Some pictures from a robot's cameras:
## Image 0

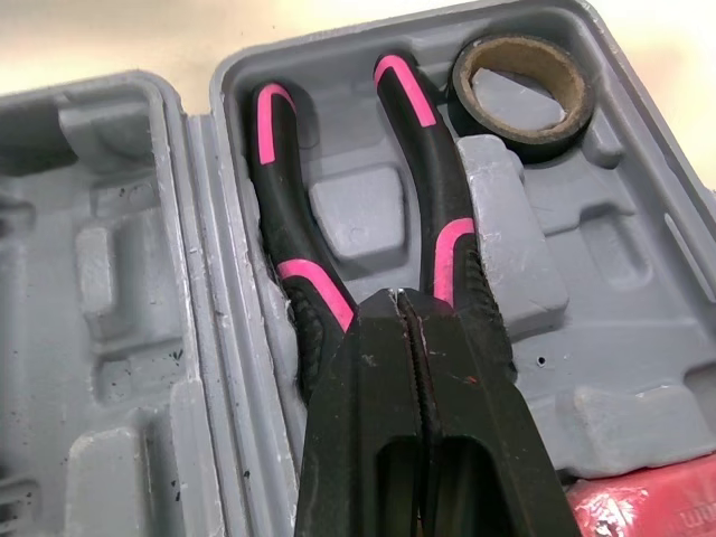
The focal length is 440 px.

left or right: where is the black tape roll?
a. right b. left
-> a. right
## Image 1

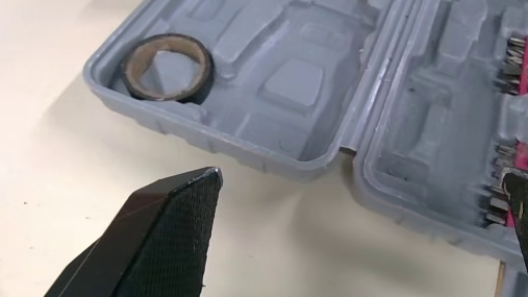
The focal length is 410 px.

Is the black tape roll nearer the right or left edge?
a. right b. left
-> b. left
